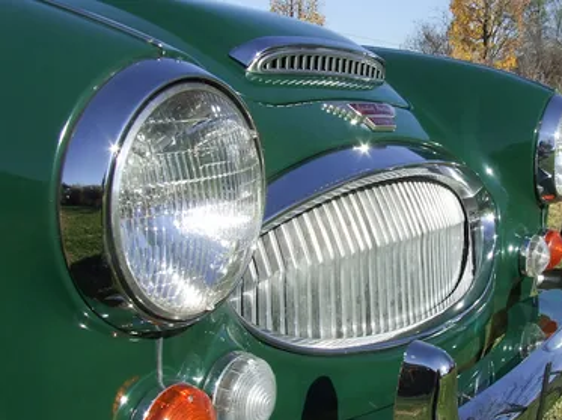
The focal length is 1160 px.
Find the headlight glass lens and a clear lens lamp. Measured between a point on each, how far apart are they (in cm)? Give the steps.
Headlight glass lens: at (187, 200), depth ≈ 88.4 cm
Clear lens lamp: at (241, 395), depth ≈ 94.5 cm
Offset in the image plane ≈ 15.8 cm
Depth offset = 94.5 − 88.4 = 6.1 cm
Distance = √(offset in the image plane² + depth offset²) = √(15.8² + 6.1²) = 16.9 cm
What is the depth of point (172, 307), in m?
0.868
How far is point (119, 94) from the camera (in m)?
0.834
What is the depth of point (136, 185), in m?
0.850
